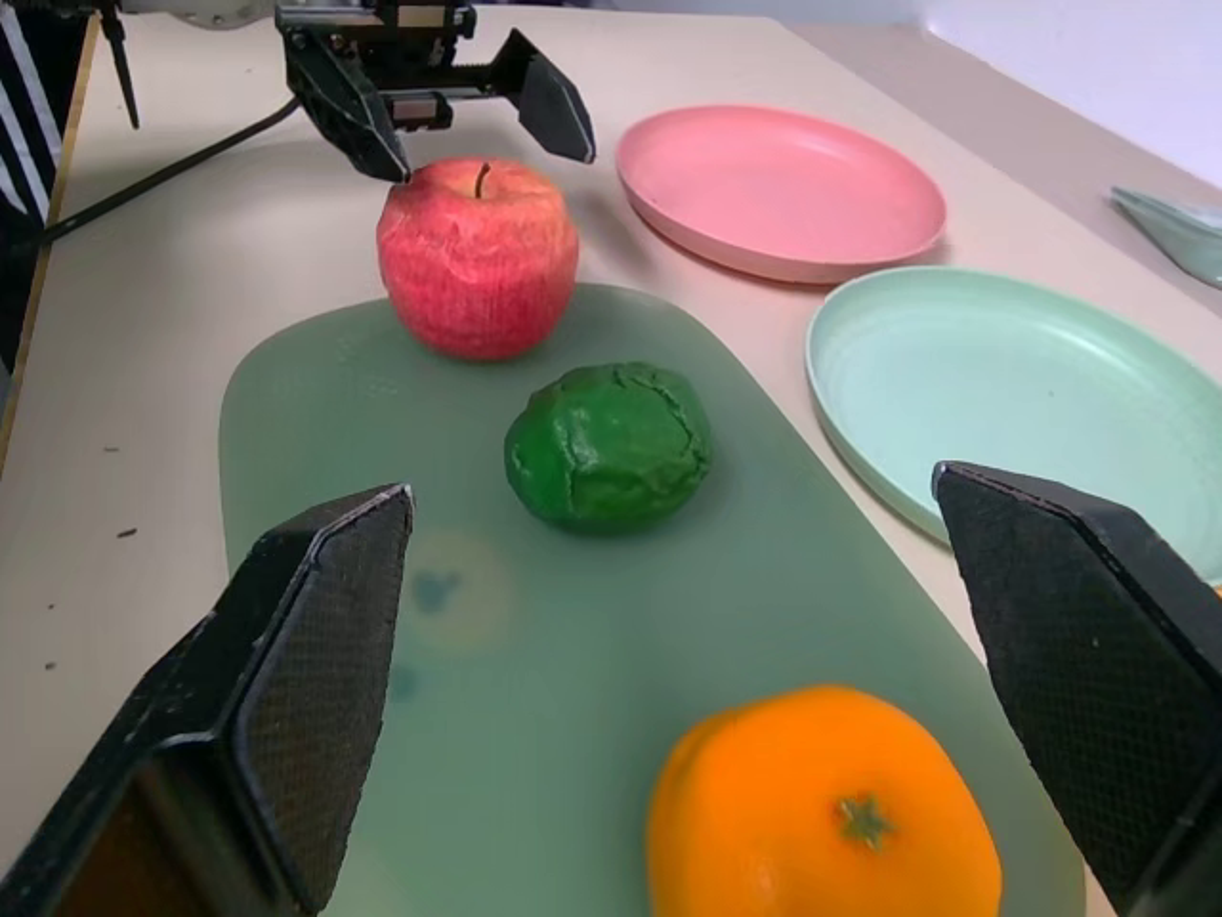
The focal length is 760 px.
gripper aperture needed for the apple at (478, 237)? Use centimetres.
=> Close to 7.4 cm.
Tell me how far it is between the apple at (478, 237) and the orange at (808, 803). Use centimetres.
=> That's roughly 20.5 cm.
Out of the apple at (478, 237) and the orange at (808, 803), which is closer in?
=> The orange, it seems.
